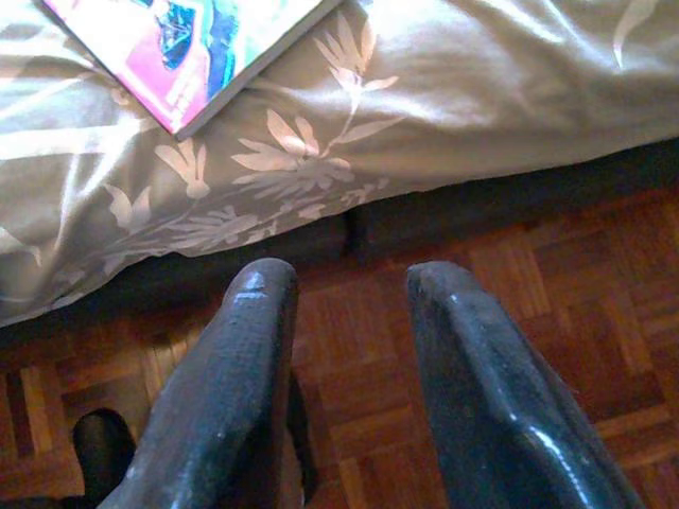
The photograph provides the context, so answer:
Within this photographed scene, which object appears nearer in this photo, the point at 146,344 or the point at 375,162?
the point at 375,162

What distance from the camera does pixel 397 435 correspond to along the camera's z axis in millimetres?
647

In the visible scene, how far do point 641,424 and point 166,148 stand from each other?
78.4 cm

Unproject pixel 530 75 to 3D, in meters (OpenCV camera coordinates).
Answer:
(0.127, -0.113, 0.278)

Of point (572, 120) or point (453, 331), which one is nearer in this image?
point (453, 331)

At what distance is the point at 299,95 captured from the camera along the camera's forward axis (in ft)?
0.837

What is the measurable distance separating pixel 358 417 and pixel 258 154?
19.83 inches

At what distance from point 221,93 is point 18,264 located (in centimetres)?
18.5

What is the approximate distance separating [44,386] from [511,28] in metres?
0.774

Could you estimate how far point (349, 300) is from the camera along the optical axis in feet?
2.197

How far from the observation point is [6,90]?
239mm

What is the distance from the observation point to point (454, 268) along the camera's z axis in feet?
0.290

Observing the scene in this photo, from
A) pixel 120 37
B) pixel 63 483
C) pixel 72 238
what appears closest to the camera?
pixel 120 37

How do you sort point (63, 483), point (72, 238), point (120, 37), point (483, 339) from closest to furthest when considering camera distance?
1. point (483, 339)
2. point (120, 37)
3. point (72, 238)
4. point (63, 483)

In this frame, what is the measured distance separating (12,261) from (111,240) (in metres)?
0.061

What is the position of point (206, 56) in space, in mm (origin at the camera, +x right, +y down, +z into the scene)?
(-72, -104, 231)

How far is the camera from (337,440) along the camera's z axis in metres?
0.648

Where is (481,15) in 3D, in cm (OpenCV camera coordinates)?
(8.7, -14.1, 25.6)

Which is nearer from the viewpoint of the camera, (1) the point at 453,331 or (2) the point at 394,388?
(1) the point at 453,331

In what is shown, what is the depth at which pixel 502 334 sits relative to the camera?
6.5cm

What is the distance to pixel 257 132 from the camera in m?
0.261

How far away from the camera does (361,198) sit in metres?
0.377

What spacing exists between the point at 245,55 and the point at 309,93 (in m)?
0.043
